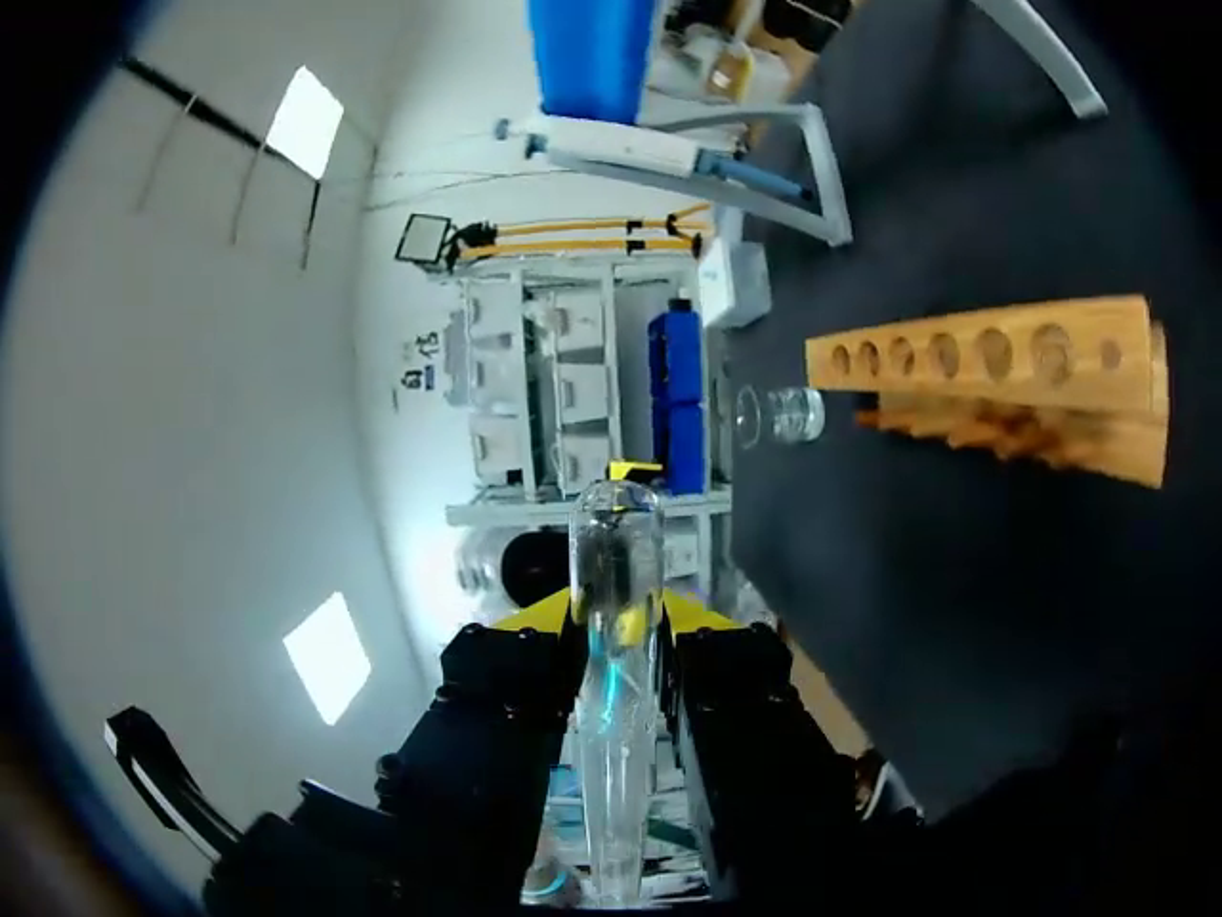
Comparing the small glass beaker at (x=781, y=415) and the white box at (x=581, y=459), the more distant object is the white box.
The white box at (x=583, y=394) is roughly 8.9 inches across.
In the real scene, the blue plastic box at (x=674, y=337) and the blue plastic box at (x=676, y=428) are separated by 16.1 inches, point to point.
